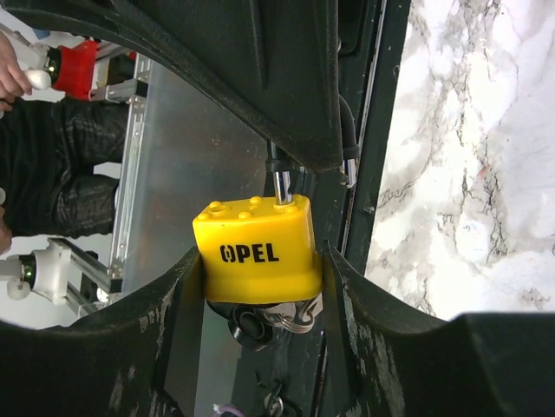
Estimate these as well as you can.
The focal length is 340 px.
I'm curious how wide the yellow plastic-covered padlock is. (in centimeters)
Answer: ~4.3 centimetres
